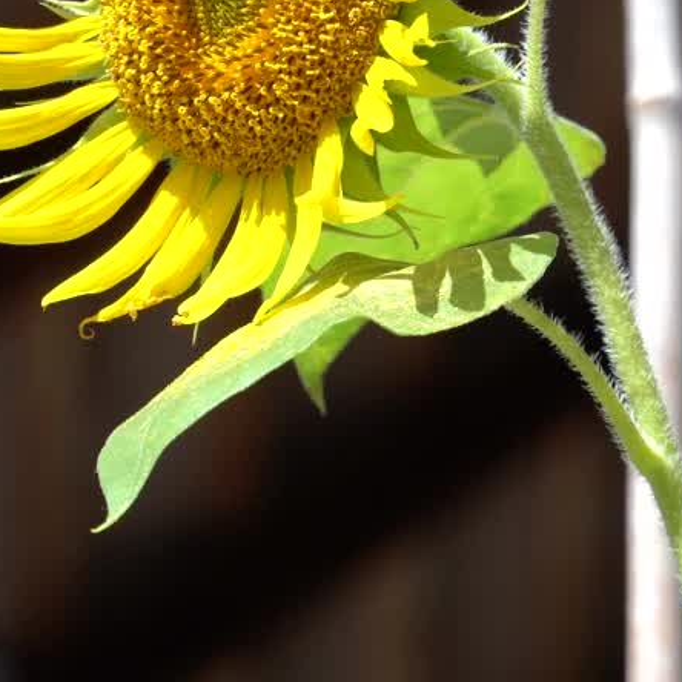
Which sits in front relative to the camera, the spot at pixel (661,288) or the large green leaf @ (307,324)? large green leaf @ (307,324)
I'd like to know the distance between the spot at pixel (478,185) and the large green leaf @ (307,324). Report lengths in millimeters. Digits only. 131
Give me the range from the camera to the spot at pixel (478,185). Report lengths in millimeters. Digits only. 642
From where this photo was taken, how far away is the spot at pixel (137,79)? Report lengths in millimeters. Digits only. 580
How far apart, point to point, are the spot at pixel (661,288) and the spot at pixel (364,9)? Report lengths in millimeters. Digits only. 167
